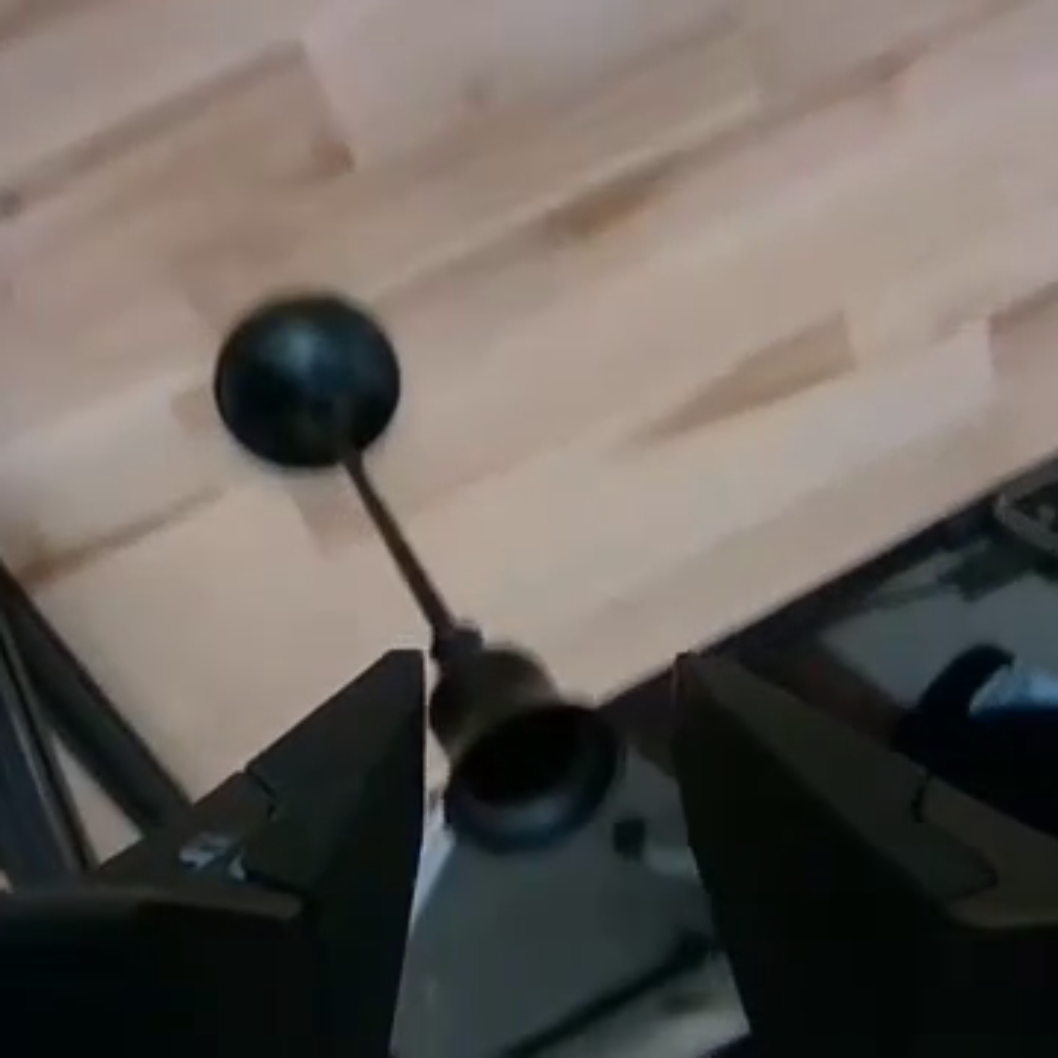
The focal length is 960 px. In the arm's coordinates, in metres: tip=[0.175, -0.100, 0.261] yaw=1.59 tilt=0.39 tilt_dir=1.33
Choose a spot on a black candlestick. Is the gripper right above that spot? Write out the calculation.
Black candlestick: at (307, 365)
Spot straight below the gripper: (212, 290)
Gap right in the image ≈ 0.029 m
Gap up in the image ≈ -0.027 m
Image right, in the arm's axes = (cos(yaw), sin(yaw)) = (cos(1.59), sin(1.59)) = (-0.019, 1.000)
Image up, in the arm's axes = (-sin(yaw), cos(yaw)) = (-1.000, -0.019)
Move = gap right × image right + gap up × image up = 0.029 × (-0.019, 1.000) + (-0.027) × (-1.000, -0.019) = (0.026, 0.030) m
Goal = tip + move = (0.175, -0.100) + (0.026, 0.030) = (0.201, -0.070) m
Length of the move = √(0.026² + 0.030²) = 0.040 m
Lined up (within 0.02 m)? 0.040 ≥ 0.02, so no
